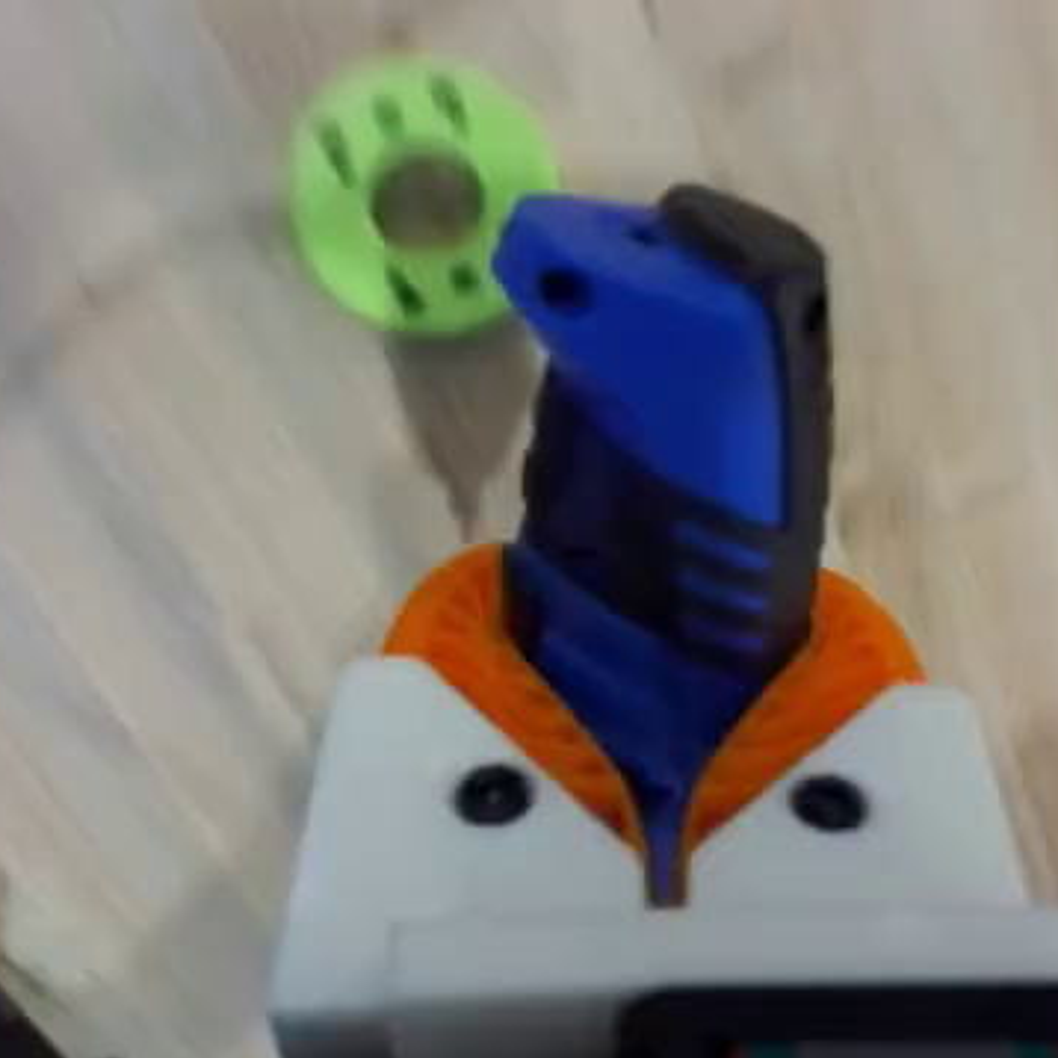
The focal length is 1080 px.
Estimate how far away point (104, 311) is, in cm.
35.8
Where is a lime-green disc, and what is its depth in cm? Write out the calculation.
Pixel: (421, 146)
Opposite edges: (364, 313), (460, 68)
Apparent size = √((460 − 364)² + (313 − 68)²) = 263 px
True size ≈ 8.4 cm
Depth = focal length × true size ÷ apparent size = 1080 × 8.4 ÷ 263 = 34.5 cm
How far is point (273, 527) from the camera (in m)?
0.393
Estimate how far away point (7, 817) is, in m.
0.402
